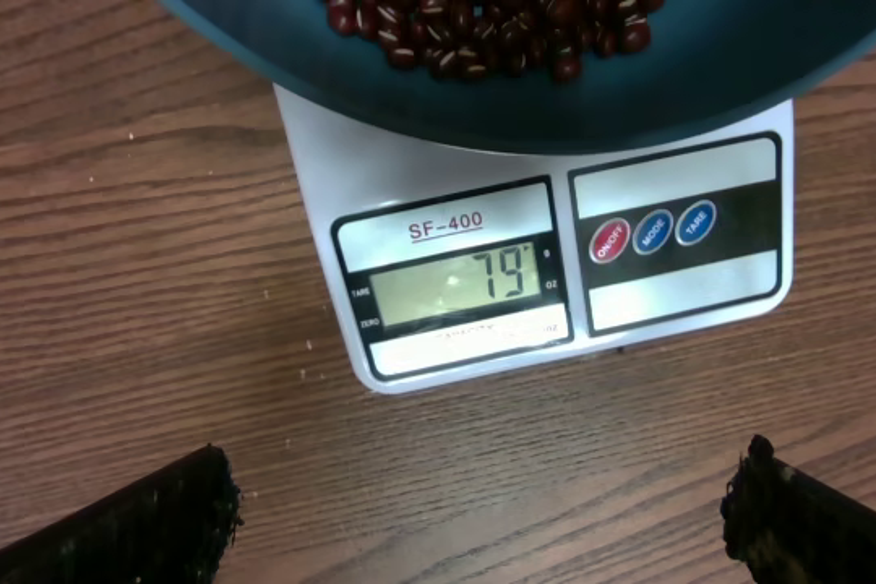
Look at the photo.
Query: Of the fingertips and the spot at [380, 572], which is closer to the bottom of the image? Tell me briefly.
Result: The spot at [380, 572] is nearer the bottom of the image than the fingertips.
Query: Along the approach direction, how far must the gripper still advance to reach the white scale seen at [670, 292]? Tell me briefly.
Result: About 3.5 inches along the axis.
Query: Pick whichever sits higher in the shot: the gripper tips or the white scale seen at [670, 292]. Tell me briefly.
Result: In the shot, the white scale seen at [670, 292] appears higher than the gripper tips.
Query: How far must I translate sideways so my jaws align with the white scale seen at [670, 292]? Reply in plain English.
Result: 2.4 inches right to line up with the white scale seen at [670, 292].
